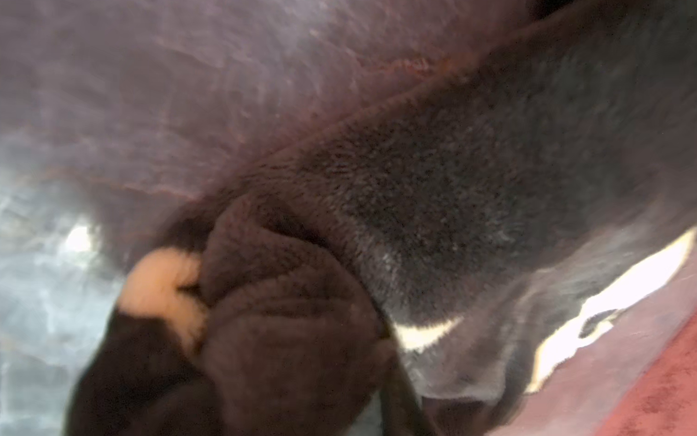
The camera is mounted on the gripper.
What is the depth value of pixel (371, 150)?
8.6 cm.
From where the camera stands, is pixel (659, 370) or pixel (588, 394) closer?
Pixel (588, 394), by the look of it.
Is distance camera to pixel (139, 284) smaller than 17 cm? Write 1 for yes and 0 for no.
1
Kindly provide the distance between pixel (588, 394) and pixel (371, 150).
approx 51.6 cm
